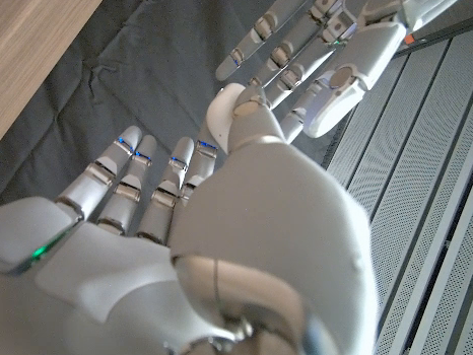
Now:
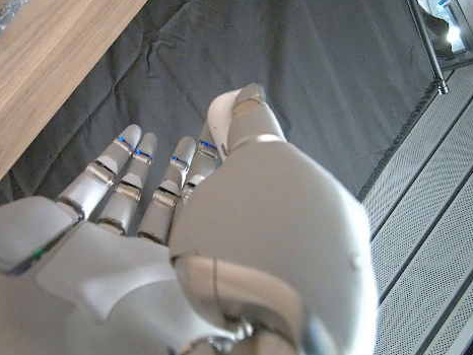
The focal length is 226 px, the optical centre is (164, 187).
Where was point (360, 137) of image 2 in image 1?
[305, 137]
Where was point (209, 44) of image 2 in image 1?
[152, 65]
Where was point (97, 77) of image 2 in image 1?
[36, 109]
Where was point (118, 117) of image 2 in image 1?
[64, 148]
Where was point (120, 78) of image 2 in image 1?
[62, 107]
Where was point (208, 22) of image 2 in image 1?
[149, 44]
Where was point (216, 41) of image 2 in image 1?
[159, 61]
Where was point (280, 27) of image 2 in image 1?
[219, 44]
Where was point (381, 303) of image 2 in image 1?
hidden
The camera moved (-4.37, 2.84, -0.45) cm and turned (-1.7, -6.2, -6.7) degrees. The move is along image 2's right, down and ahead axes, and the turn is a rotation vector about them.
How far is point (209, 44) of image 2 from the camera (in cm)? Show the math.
In image 1: (152, 65)
Lens distortion: small, but non-square pixels can throw off triangulation
Depth ≈ 51.8 cm
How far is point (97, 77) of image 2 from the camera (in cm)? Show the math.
In image 1: (36, 109)
Lens distortion: small, but non-square pixels can throw off triangulation
Depth ≈ 45.6 cm
